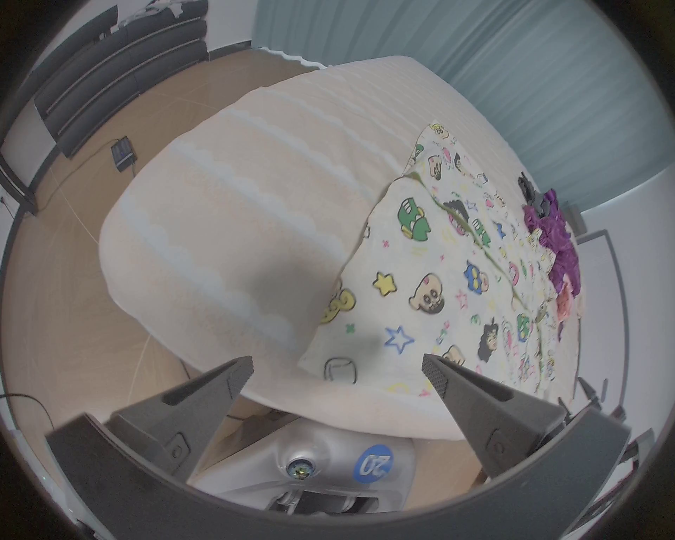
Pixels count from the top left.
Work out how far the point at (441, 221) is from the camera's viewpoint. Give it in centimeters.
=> Estimated at 19.6 centimeters.
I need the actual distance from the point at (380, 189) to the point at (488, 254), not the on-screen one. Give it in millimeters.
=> ~190 millimeters
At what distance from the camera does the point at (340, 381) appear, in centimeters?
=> About 11.7 centimeters from the camera.
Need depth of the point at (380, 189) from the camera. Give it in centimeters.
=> Roughly 18.7 centimeters from the viewpoint.
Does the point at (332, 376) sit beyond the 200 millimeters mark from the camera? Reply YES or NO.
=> NO
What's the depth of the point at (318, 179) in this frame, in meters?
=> 0.163 meters from the camera.
